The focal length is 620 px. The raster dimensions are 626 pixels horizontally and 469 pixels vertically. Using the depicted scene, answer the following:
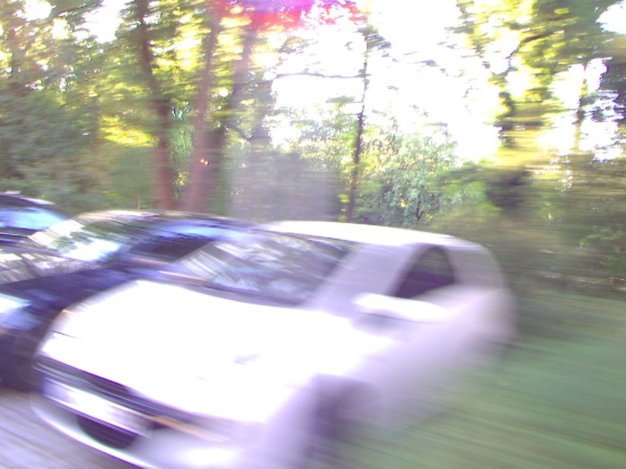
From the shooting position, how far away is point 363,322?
3.85 metres

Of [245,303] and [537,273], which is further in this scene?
[537,273]

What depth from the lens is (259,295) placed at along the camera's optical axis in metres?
3.86

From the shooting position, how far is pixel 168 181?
11.5 meters

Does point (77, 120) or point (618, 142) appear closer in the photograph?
point (618, 142)

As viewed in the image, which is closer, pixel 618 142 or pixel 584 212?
pixel 618 142

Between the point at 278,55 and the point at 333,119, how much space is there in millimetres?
19036

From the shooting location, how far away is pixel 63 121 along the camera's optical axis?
17946 millimetres

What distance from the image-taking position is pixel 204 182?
11.0 meters

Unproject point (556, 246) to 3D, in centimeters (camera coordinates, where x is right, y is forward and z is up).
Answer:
(273, 686, -14)

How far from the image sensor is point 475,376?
17.0 feet

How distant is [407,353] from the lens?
4.14m

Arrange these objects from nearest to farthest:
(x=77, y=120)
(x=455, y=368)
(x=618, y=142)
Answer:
(x=455, y=368) < (x=618, y=142) < (x=77, y=120)

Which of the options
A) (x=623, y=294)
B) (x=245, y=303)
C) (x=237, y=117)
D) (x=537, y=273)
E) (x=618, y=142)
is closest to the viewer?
(x=245, y=303)

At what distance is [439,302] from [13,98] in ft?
60.0

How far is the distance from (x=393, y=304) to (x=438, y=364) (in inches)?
37.7

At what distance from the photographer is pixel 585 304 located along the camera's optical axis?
262 inches

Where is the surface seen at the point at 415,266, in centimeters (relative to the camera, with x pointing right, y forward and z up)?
(76, 455, -23)

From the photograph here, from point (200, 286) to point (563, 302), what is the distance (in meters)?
4.47

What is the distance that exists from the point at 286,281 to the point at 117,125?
60.7ft

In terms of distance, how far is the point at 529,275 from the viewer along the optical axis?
7.82 meters

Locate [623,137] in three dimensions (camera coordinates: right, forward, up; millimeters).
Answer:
(2763, 5470, 832)

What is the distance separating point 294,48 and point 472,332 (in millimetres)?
3457
